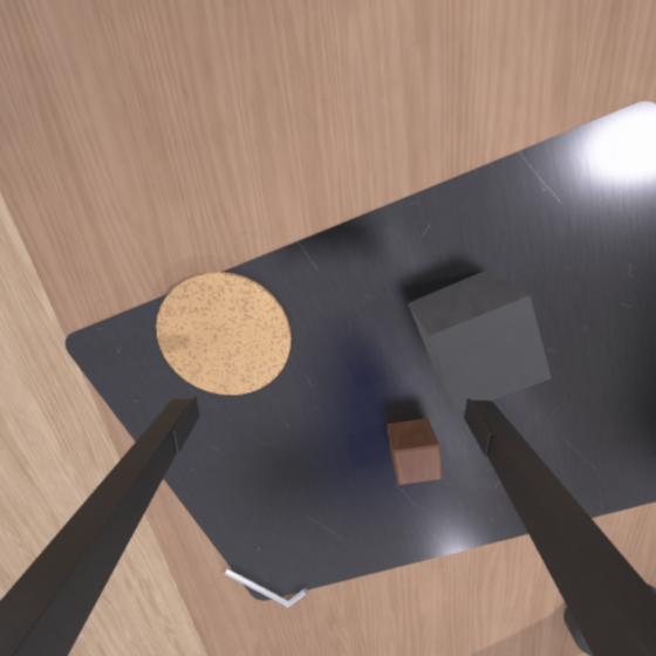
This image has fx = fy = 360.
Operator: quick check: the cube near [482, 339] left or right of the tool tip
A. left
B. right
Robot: B
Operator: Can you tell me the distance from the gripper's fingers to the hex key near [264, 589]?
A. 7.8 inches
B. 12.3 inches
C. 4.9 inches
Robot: B
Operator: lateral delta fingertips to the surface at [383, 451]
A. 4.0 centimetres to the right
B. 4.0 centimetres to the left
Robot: A
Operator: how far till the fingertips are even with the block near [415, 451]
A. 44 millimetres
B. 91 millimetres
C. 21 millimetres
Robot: B
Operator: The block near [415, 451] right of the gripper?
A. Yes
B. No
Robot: A
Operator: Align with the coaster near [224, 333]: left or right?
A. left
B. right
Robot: A
